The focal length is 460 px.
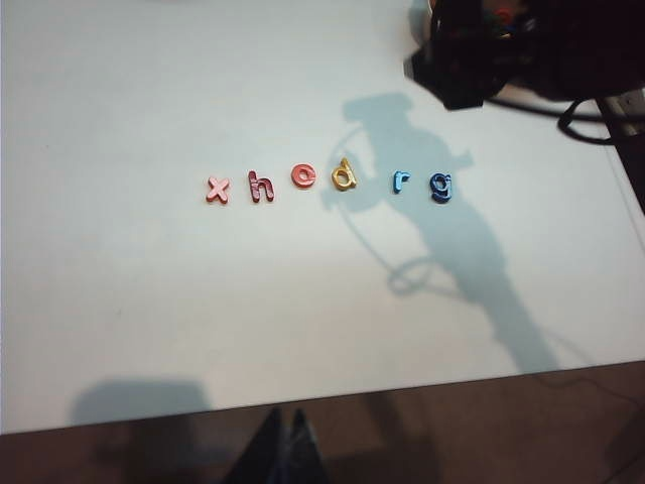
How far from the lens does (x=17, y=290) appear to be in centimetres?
36.2

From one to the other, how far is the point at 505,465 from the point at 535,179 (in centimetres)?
96.8

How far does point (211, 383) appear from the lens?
37.3 centimetres

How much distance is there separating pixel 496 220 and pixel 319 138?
214 millimetres

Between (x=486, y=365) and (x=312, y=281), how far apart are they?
185 millimetres

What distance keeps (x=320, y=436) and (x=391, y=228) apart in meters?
0.820

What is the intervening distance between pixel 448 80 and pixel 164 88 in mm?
322

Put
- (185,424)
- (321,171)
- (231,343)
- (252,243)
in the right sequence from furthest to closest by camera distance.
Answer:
(185,424) → (321,171) → (252,243) → (231,343)

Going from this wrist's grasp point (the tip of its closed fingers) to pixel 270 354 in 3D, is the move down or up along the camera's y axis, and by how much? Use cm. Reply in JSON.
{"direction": "down", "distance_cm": 5.7}

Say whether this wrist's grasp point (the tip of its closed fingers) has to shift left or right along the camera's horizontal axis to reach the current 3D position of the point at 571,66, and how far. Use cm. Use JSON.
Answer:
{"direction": "right", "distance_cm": 13.3}

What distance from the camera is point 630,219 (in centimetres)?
56.0

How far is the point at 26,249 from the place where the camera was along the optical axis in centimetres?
37.5

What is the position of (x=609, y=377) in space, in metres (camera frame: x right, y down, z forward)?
(0.836, 0.404, 1.382)

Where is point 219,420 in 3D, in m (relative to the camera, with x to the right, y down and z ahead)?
(-0.259, 0.411, 1.063)

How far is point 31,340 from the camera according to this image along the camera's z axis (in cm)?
35.2

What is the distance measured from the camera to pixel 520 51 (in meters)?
0.255

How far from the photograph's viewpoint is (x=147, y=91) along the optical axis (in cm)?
45.7

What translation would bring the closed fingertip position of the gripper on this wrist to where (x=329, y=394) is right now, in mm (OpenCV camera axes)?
(7, 92, 298)

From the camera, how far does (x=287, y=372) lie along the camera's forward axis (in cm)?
39.1

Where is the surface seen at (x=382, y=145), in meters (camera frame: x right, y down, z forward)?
(0.057, -0.108, 0.507)

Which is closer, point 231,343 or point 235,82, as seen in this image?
point 231,343

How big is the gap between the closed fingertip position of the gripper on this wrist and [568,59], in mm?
235

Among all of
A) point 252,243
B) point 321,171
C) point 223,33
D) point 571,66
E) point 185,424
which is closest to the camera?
point 571,66

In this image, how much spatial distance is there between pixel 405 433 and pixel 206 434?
495 mm

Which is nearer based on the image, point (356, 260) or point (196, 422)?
point (356, 260)

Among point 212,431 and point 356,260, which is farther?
point 212,431

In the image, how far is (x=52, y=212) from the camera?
0.391 m
